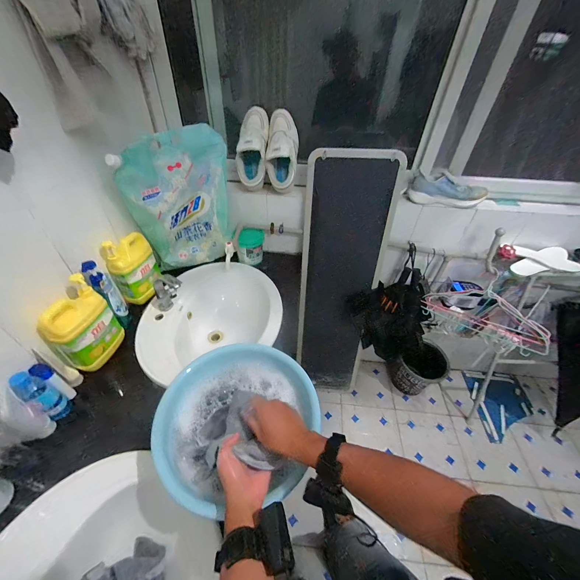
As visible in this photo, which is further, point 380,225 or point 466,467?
point 466,467

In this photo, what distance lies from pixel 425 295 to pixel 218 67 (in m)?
1.202

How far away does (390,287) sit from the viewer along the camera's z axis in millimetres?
1206

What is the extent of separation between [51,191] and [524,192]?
1495 mm

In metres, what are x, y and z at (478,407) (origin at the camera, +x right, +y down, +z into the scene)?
(1.059, 0.662, 1.475)

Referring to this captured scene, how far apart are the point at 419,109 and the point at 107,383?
4.359ft

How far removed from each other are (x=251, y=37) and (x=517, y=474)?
210.8 centimetres

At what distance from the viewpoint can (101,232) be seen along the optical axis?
2.573 feet

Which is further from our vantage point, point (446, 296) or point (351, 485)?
point (446, 296)

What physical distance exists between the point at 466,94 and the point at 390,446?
4.923 feet

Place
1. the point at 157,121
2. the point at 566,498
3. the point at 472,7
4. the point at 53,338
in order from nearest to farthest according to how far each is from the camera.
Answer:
1. the point at 53,338
2. the point at 472,7
3. the point at 157,121
4. the point at 566,498

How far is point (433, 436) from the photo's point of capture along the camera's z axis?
135.2cm

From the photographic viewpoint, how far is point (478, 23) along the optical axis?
719 millimetres

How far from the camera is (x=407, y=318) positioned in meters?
1.231

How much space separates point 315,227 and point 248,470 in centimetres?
100.8

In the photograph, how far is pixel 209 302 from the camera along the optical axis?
101.1 centimetres

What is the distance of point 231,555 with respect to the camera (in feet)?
1.161

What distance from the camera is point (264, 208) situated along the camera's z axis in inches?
41.25

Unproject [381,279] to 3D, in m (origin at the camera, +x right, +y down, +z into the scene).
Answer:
(0.418, -0.048, 1.191)

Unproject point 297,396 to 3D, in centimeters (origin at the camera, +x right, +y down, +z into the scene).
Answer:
(1.8, 25.4, 62.6)

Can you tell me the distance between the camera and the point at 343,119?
105.0 cm

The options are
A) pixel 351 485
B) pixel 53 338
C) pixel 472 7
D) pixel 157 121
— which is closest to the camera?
pixel 351 485

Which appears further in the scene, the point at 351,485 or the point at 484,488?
the point at 484,488
